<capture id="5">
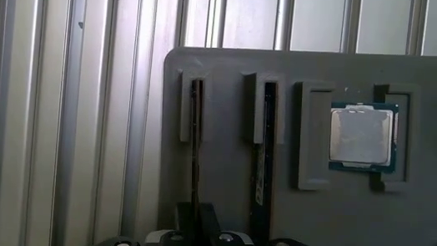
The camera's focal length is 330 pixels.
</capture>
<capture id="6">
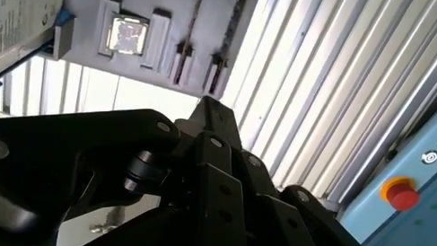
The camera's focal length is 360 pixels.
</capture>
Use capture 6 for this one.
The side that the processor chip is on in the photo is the left.
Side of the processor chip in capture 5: right.
